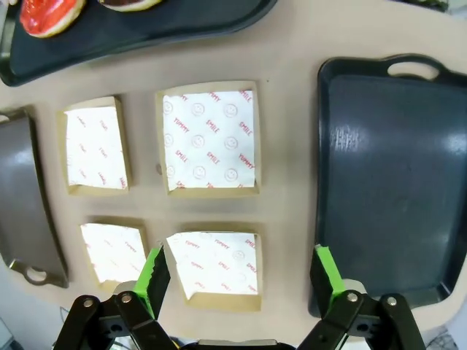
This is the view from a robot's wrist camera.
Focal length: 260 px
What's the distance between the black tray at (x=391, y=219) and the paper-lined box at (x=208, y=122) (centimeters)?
About 30 cm, straight-line.
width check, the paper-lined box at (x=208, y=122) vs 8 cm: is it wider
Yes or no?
Yes.
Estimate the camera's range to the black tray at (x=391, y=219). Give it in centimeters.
The depth is 34 cm.
